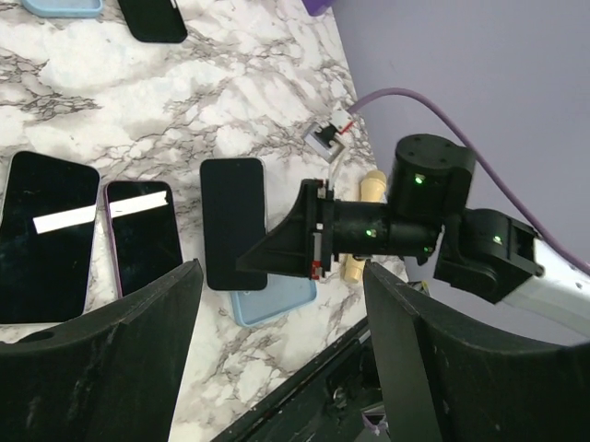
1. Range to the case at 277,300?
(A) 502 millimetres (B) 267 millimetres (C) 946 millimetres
(A)
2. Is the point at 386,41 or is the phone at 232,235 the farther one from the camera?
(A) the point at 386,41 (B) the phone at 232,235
(A)
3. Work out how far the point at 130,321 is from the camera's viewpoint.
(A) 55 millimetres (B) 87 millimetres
(B)
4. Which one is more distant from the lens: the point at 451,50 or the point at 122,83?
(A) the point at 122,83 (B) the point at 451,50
(B)
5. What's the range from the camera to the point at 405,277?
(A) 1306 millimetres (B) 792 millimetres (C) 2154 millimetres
(B)
